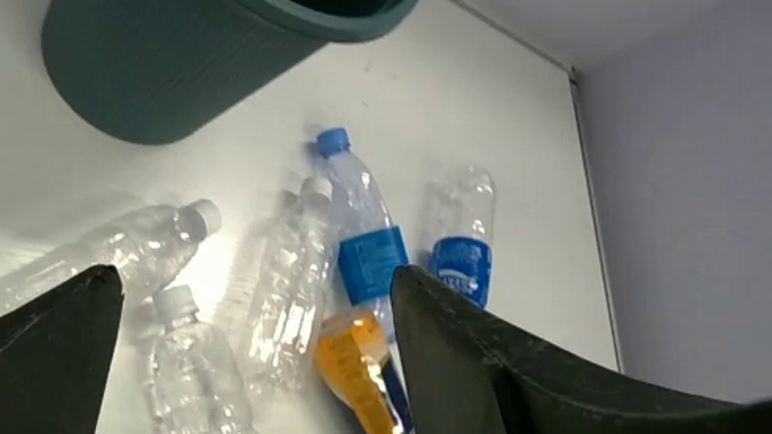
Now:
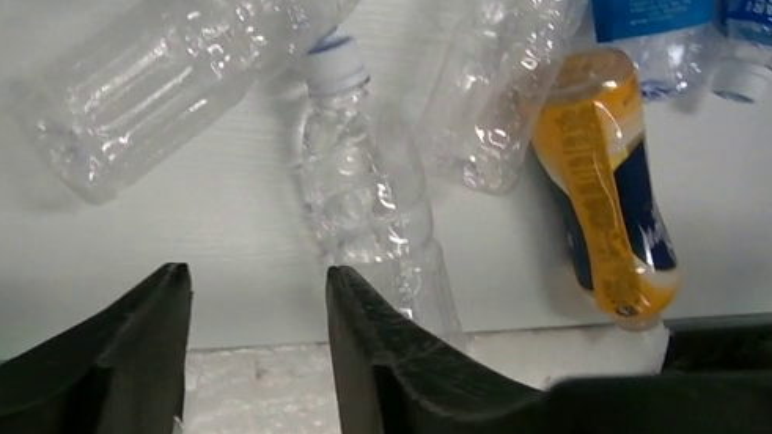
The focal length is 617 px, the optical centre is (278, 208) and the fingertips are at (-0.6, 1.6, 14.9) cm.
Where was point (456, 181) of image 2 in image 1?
[269, 398]
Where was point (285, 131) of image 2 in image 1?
[141, 358]
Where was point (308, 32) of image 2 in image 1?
[157, 275]
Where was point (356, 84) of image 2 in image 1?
[189, 311]
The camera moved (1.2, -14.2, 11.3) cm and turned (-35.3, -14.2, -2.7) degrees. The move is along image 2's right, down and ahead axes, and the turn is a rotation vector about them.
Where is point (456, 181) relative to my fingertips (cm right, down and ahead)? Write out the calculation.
Match in image 1: (269, 398)
Lens distortion: small
With the camera's turn undone = (269, 398) rotated by (35.3, 14.2, 2.7) degrees = (430, 6)
Parallax in y = 6 - 181 = -175 px
Pixels from centre = 6 - 208 = -202 px
Depth = (focal length * move down - pixels from centre * move ahead) / parallax = (617 * (-14.2) - (-202) * 11.3) / (-175) = (-8761.4 - (-2282.6)) / (-175) = -6478.8 / (-175) = 37.0 cm
Right of the camera = (x - centre x) * depth / focal length = (456 - 278) * 37.0 / 617 = 10.7 cm
Down from the camera = (y - centre y) * depth / focal length = (181 - 208) * 37.0 / 617 = -1.6 cm
From the fingertips = (right, down, depth) - fingertips = (10.7, -1.6, 37.0) - (-0.6, 1.6, 14.9) = (11.3, -3.2, 22.1) cm
Between the fingers? no
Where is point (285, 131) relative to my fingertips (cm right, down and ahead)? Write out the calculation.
Match in image 1: (141, 358)
Lens distortion: small
With the camera's turn undone = (141, 358) rotated by (35.3, 14.2, 2.7) degrees = (301, -41)
Parallax in y = -41 - 131 = -172 px
Pixels from centre = -41 - 208 = -249 px
Depth = (focal length * move down - pixels from centre * move ahead) / parallax = (617 * (-14.2) - (-249) * 11.3) / (-172) = (-8761.4 - (-2813.7)) / (-172) = -5947.7 / (-172) = 34.6 cm
Right of the camera = (x - centre x) * depth / focal length = (285 - 278) * 34.6 / 617 = 0.4 cm
Down from the camera = (y - centre y) * depth / focal length = (131 - 208) * 34.6 / 617 = -4.3 cm
From the fingertips = (right, down, depth) - fingertips = (0.4, -4.3, 34.6) - (-0.6, 1.6, 14.9) = (1.0, -5.9, 19.7) cm
Between the fingers? no
